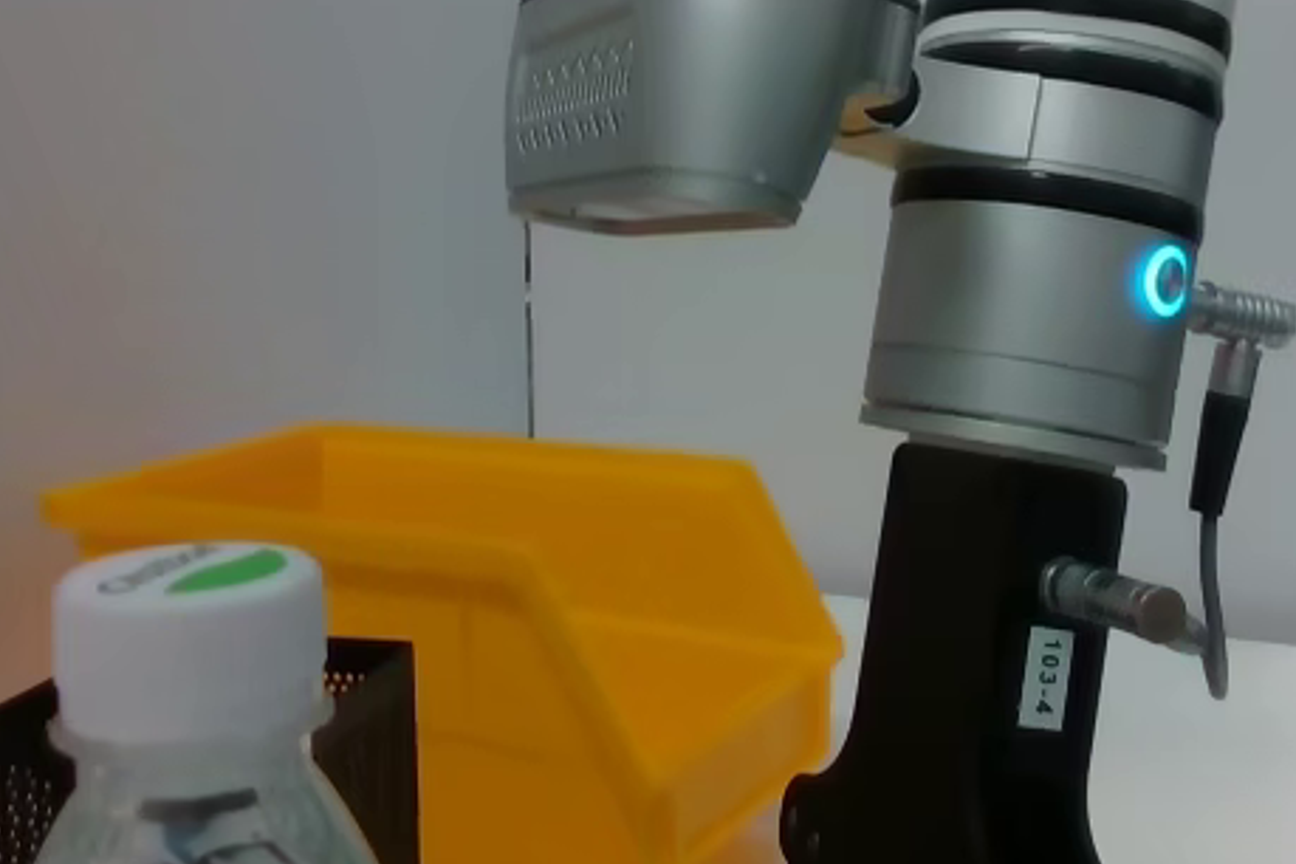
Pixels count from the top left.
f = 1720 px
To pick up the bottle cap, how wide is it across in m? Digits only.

0.032

